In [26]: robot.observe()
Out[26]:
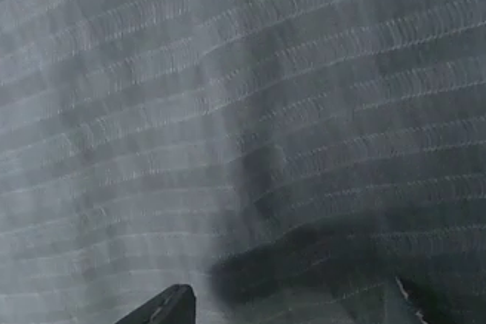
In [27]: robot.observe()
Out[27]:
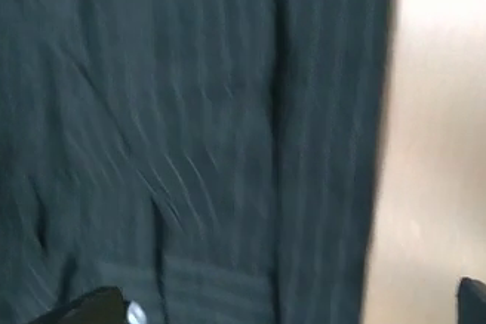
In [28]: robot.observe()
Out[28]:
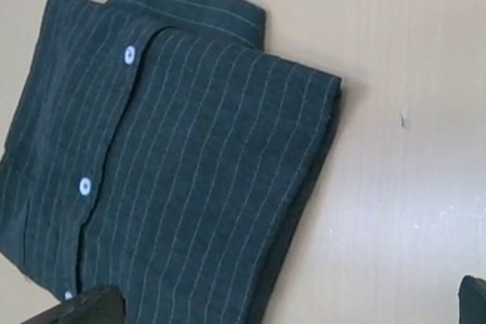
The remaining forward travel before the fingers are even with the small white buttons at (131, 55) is 228 millimetres.
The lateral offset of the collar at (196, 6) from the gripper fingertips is 65 millimetres left.
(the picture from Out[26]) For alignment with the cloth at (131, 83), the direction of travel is left.
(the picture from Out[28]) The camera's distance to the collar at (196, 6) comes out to 371 millimetres.
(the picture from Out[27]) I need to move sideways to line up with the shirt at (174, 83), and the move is 56 millimetres left.
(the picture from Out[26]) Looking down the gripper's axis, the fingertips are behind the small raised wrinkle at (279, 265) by 5 millimetres.
